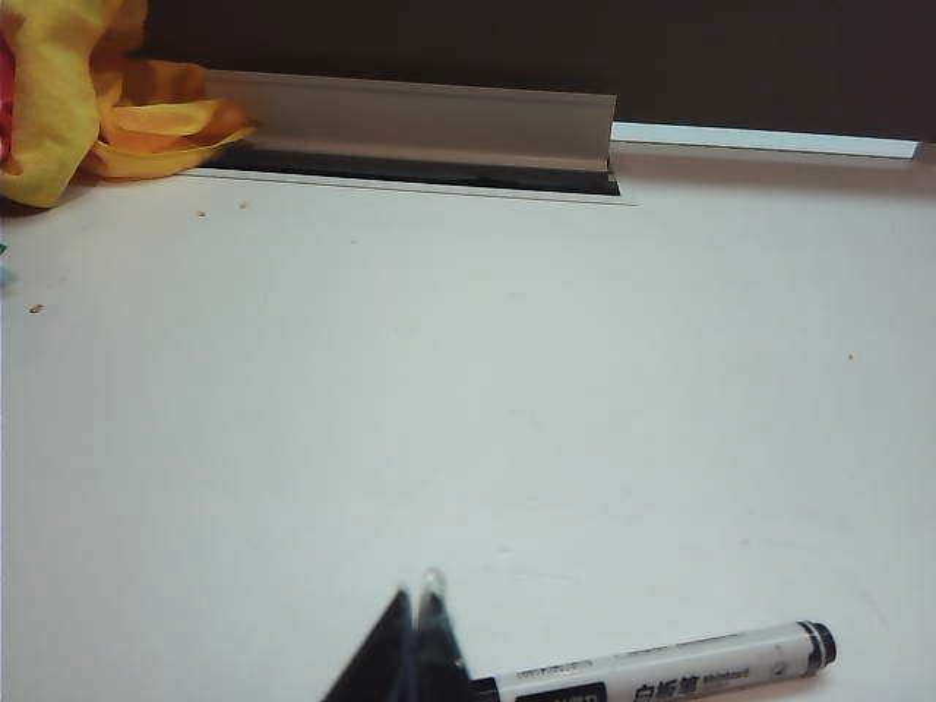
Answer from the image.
<question>Which ways, and how much each, should the gripper shift so its fingertips land on the black marker seen at [673, 672]? [m] Round it.</question>
<answer>0.07 m right, 0.11 m down and 0.07 m forward</answer>
